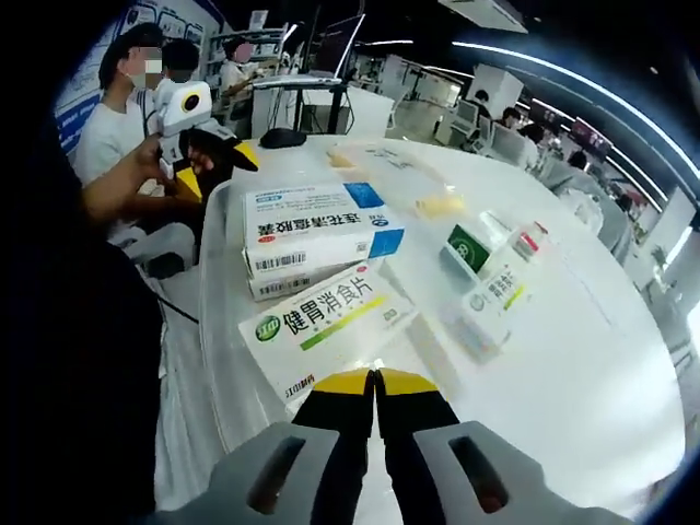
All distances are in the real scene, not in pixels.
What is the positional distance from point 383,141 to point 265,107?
1324 millimetres

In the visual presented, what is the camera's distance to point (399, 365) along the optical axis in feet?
0.555

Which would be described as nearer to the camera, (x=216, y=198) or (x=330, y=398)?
(x=330, y=398)

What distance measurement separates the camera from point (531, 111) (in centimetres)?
217.1

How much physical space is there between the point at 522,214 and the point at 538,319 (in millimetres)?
317

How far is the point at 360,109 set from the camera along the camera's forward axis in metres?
1.593

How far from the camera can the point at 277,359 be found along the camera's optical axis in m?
0.124

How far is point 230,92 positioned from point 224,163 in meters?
1.998

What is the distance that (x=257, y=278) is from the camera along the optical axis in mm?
153

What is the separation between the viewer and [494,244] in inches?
8.85

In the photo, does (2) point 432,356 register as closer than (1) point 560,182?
Yes

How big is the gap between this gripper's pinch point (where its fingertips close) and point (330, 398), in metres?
0.057

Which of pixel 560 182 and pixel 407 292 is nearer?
pixel 407 292

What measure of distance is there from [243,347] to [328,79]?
696mm

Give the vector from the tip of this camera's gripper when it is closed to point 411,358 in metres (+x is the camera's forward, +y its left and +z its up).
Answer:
(0.048, -0.018, -0.019)

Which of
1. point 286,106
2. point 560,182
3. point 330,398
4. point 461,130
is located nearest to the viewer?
point 330,398

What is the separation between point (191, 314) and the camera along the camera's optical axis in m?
0.221

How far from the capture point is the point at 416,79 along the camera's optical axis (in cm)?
380.1

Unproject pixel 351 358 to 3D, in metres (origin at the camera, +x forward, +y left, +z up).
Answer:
(0.138, 0.015, -0.058)

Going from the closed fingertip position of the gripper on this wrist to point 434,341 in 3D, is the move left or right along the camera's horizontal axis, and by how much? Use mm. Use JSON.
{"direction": "right", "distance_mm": 41}

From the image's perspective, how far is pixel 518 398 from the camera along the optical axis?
0.528 feet

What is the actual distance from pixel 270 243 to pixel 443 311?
16.4 cm

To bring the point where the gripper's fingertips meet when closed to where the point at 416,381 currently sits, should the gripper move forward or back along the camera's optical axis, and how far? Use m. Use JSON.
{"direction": "back", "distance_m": 0.035}

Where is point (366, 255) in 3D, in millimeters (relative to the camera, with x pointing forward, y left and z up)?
(191, 7, 9)

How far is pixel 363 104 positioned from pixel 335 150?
160.3cm

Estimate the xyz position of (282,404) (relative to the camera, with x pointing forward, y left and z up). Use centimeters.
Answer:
(12.9, 6.3, -9.4)

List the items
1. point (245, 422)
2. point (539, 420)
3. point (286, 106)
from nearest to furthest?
1. point (245, 422)
2. point (539, 420)
3. point (286, 106)
